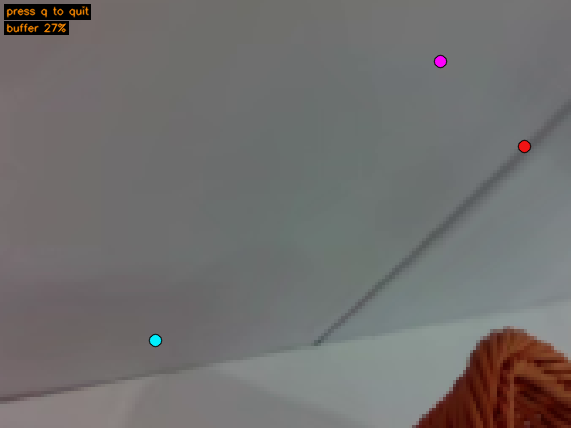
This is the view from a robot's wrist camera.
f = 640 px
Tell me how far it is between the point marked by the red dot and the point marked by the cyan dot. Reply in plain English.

Just about 0.189 m.

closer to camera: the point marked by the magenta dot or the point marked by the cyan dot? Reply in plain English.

Pretty sure it's the point marked by the magenta dot.

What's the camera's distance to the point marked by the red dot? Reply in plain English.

It's roughly 0.273 m from the lens.

